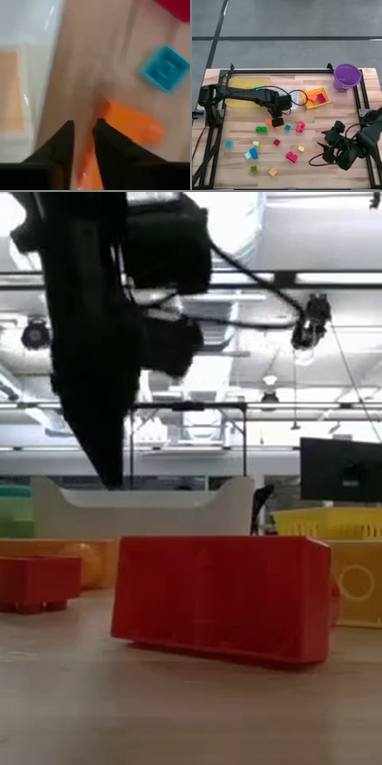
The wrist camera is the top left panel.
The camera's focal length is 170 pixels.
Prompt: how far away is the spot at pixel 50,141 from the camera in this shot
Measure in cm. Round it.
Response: Close to 7 centimeters.

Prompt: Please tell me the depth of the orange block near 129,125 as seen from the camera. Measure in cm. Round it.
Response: Depth: 16 centimeters.

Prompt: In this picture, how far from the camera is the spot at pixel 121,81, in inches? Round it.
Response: 7 inches, roughly.

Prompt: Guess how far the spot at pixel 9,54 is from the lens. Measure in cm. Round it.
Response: I'd estimate 14 centimeters.

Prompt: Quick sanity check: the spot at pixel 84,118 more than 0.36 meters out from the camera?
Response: No

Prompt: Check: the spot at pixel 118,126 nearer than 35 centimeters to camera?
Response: Yes

